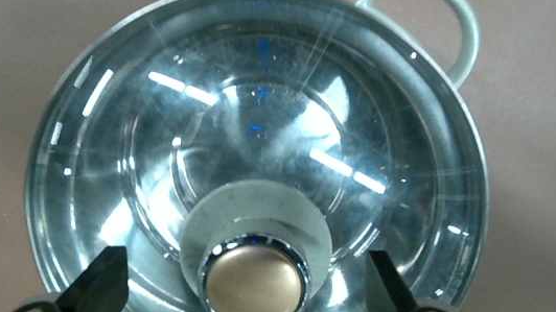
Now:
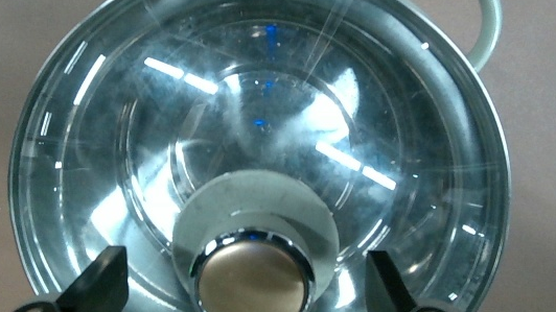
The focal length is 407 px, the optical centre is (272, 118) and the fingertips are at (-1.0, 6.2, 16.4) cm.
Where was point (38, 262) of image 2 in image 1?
[51, 266]
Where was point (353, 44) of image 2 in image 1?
[344, 58]
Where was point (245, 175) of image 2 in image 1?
[246, 185]
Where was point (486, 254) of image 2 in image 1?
[467, 253]
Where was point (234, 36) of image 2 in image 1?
[233, 49]
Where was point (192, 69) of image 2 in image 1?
[193, 81]
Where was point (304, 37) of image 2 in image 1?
[298, 51]
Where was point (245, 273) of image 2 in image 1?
[248, 274]
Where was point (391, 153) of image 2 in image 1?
[380, 160]
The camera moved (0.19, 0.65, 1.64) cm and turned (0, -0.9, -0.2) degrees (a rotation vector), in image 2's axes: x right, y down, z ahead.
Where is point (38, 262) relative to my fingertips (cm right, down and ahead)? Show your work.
Same point in image 1: (51, 266)
Lens distortion: small
With the camera's turn undone = (51, 266) rotated by (0, 0.9, 0.2) degrees = (59, 264)
Disparity in x = 59 - 38 = 21 px
Pixels from centre = 59 - 272 = -213 px
Depth = (focal length × move right - pixels from centre × move ahead) / disparity = (407 × 0.19 - (-213) × 1.64) / 21 = (77.33 - (-349.32)) / 21 = 426.65 / 21 = 20.3 cm
Right of the camera ≈ -11.9 cm
Down from the camera ≈ 7.3 cm
Offset = (right, down, depth) - fingertips = (-11.9, 7.3, 20.3) - (-1.0, 6.2, 16.4) = (-10.9, 1.1, 3.9) cm
Between the fingers? no
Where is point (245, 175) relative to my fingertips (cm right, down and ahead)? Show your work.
Same point in image 1: (246, 185)
Lens distortion: small
With the camera's turn undone = (246, 185) rotated by (0, 0.9, 0.2) degrees = (252, 185)
Disparity in y = 185 - 175 = 10 px
Pixels from centre = 185 - 118 = 67 px
Depth = (focal length × move down - pixels from centre × move ahead) / disparity = (407 × 0.65 - 67 × 1.64) / 10 = (264.55 - 109.88) / 10 = 154.67 / 10 = 15.5 cm
Right of the camera = (x - centre x) × depth / focal length = (245 - 272) × 15.5 / 407 = -1.0 cm
Down from the camera = (y - centre y) × depth / focal length = (175 - 118) × 15.5 / 407 = 2.2 cm
Offset = (right, down, depth) - fingertips = (-1.0, 2.2, 15.5) - (-1.0, 6.2, 16.4) = (0.0, -4.0, -0.9) cm
Between the fingers? no
